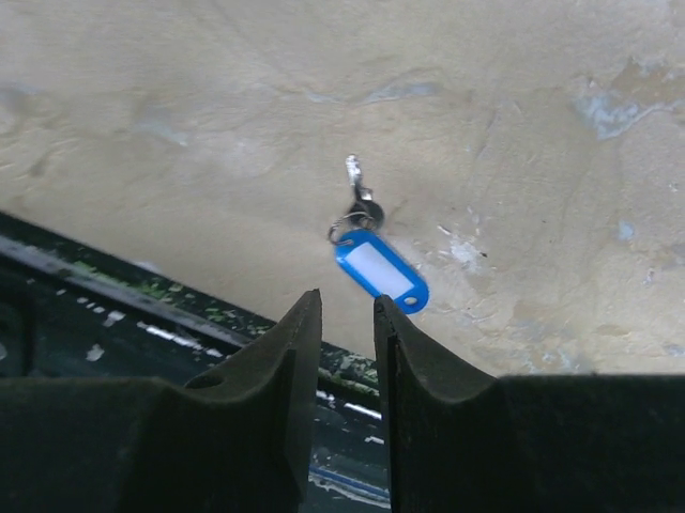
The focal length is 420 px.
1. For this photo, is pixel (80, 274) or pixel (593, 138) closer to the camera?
I'd say pixel (593, 138).
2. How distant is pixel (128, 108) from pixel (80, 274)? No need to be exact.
Somewhere around 99 millimetres.
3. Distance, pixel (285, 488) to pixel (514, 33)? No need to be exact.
They're about 143 millimetres apart.
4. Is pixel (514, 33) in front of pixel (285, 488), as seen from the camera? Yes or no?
No
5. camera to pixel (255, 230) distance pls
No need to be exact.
Roughly 179 millimetres.
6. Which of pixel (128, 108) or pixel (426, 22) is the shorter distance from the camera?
Pixel (426, 22) is closer to the camera.
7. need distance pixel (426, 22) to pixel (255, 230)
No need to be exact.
It's about 101 millimetres.
